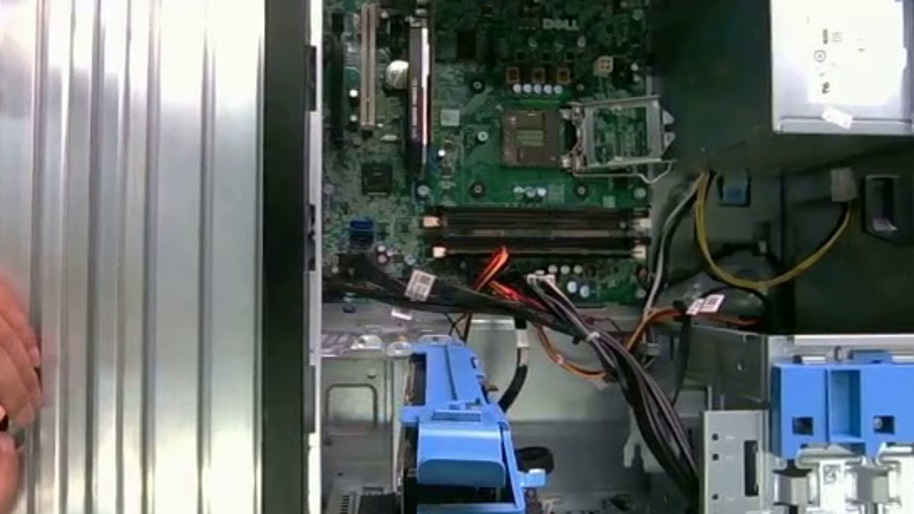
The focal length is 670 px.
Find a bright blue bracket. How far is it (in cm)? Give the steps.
Position in the image: (864, 404)
Endpoints: (853, 359), (855, 449)
Span in the image = sqrt((855 - 853)^2 + (449 - 359)^2) = 90 px
Real span ≈ 4.6 cm
Depth = focal length * real span / span in the image = 670 * 4.6 / 90 = 34.2 cm
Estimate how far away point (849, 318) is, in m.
0.417
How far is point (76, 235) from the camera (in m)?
0.468
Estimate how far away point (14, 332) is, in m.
0.449
